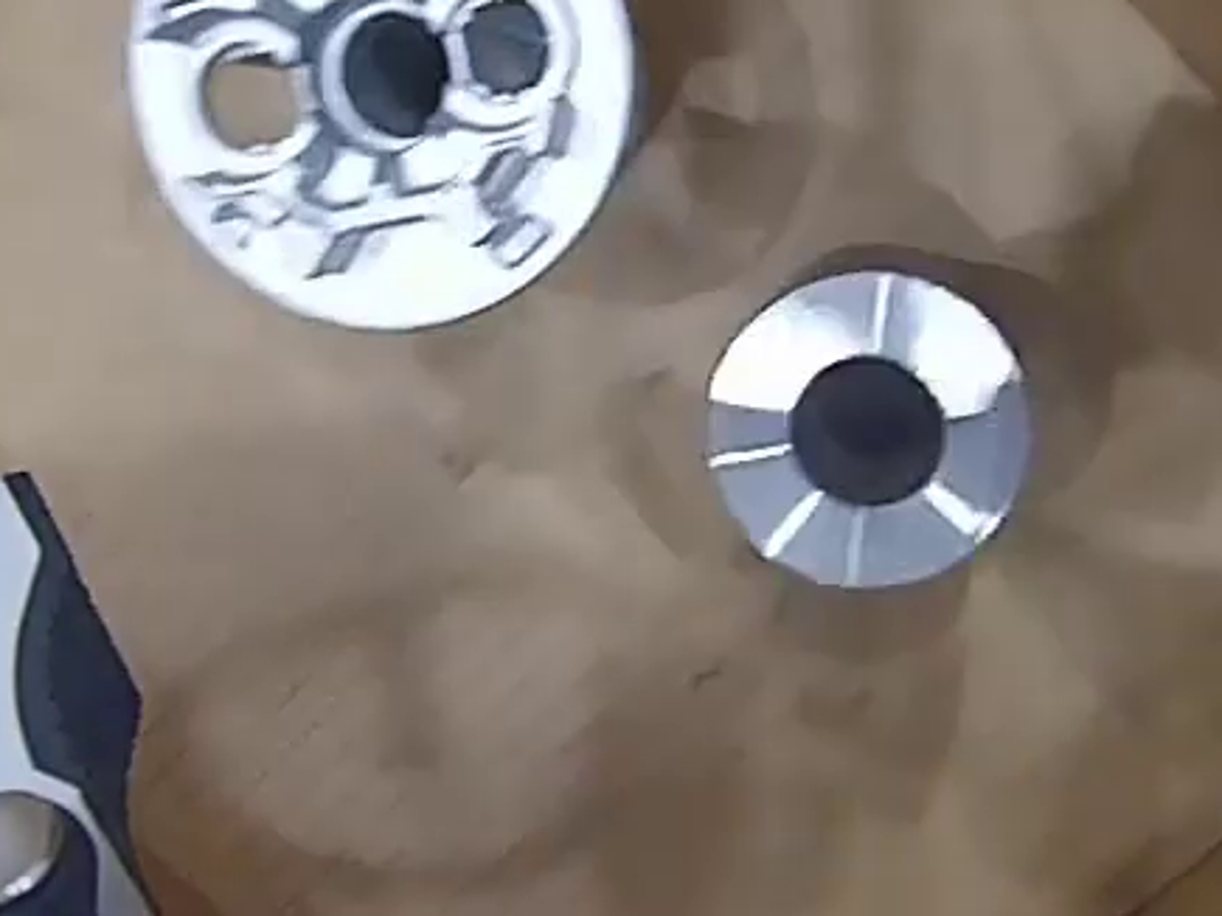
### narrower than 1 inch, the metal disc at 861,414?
No

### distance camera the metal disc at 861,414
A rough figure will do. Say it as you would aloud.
Seven inches

